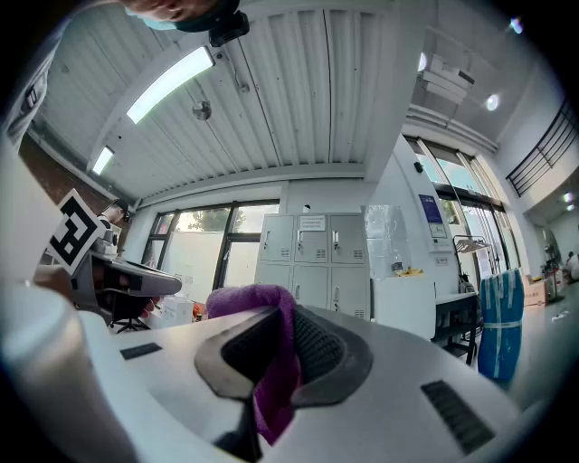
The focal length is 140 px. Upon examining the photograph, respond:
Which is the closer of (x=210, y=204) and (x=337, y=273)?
(x=337, y=273)

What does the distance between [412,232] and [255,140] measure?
2.32 meters

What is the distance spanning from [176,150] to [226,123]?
1.01 metres

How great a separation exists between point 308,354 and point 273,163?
7.194 ft

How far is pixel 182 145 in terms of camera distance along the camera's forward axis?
1.49m

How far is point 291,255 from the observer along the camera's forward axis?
3.559ft

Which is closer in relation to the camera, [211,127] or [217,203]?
[211,127]

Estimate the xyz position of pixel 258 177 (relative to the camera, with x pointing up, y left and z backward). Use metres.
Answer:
(0.886, 0.464, -1.961)

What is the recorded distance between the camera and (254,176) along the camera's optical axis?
1983 millimetres

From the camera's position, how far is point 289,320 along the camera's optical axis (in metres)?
0.10

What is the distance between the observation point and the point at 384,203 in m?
1.57

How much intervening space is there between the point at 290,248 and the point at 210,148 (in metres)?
1.86

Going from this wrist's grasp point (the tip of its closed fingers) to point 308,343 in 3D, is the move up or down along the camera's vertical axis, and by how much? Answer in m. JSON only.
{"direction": "down", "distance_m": 0.021}

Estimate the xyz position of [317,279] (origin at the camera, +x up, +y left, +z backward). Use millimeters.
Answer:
(-327, -216, -976)

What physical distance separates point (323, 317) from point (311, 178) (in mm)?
2102

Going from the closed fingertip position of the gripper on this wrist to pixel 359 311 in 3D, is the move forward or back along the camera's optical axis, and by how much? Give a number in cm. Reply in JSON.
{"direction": "forward", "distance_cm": 72.4}

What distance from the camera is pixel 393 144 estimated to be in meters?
1.15

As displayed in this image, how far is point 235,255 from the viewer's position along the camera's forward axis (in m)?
1.98

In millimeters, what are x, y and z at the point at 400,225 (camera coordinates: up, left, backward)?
(94, -1021, -1049)

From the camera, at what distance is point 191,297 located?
1862 mm

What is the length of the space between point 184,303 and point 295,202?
6.399ft

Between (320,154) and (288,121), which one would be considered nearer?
(288,121)

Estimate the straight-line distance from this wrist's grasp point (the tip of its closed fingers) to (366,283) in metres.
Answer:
1.02

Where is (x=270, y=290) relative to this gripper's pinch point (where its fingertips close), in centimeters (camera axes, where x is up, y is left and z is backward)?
(0.8, 0.8, -0.2)

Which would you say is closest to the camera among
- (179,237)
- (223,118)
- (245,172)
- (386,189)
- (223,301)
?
(223,301)

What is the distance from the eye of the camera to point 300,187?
191.4 cm

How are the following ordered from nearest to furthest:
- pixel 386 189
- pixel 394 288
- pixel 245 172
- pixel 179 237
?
1. pixel 394 288
2. pixel 386 189
3. pixel 245 172
4. pixel 179 237
